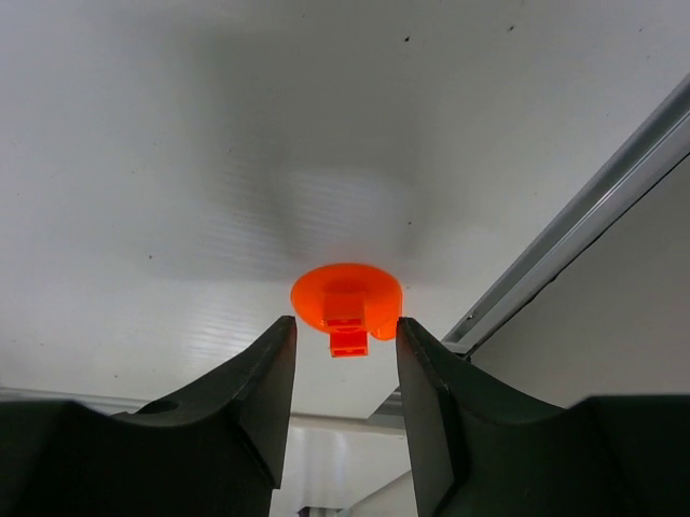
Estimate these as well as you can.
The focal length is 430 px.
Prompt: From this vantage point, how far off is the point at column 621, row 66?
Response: about 4.1 in

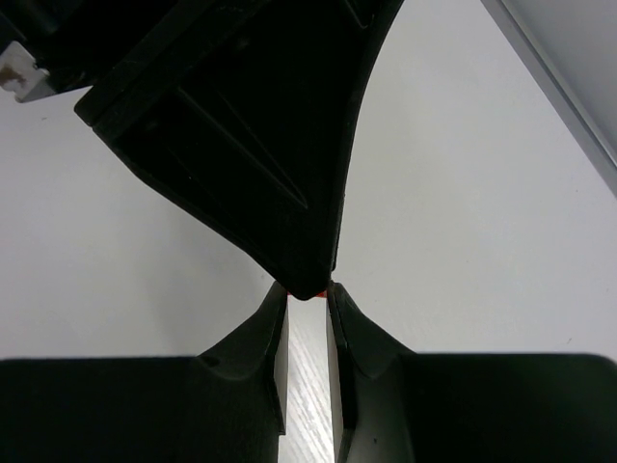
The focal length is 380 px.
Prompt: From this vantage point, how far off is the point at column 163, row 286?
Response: about 12.5 in

